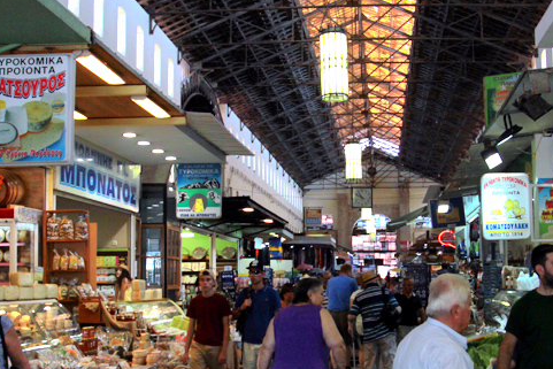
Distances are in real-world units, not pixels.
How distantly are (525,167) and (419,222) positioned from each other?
1707cm

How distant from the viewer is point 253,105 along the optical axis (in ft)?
89.1

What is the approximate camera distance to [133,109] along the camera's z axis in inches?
446

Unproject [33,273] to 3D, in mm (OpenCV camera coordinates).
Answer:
(-3107, 1143, 10578)

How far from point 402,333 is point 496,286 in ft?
12.4

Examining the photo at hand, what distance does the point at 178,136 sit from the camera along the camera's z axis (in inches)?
511

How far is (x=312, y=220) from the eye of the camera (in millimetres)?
42096

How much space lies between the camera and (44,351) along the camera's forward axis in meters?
7.89

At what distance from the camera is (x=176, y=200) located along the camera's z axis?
16747mm

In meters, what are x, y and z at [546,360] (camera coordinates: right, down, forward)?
(1.55, 1.01, 4.46)

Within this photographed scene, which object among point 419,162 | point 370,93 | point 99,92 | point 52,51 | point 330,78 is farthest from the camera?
point 419,162

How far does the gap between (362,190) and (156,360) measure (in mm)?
38673

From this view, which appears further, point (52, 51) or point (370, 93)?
point (370, 93)

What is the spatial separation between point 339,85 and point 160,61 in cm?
279

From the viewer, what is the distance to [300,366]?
5928 millimetres

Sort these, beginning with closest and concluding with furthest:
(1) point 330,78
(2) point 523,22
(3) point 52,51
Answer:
(3) point 52,51, (1) point 330,78, (2) point 523,22

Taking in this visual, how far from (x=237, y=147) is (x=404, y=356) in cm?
1100

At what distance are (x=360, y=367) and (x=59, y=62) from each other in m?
8.67

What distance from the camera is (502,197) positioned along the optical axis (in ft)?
43.4

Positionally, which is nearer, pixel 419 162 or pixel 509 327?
pixel 509 327

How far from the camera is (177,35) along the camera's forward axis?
19.1 m

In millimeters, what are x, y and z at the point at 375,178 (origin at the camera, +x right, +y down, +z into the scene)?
(6005, -346, 47983)
